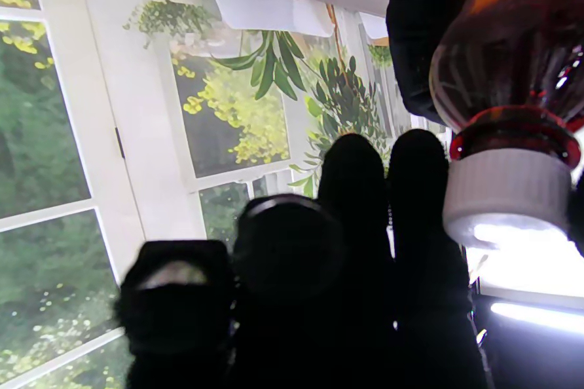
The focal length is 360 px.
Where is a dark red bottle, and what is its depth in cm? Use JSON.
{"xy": [526, 61], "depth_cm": 8.7}
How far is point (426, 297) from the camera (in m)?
0.098
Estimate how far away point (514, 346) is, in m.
3.022
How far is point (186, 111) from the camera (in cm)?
50.5
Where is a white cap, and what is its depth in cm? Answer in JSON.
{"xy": [507, 196], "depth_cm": 7.6}
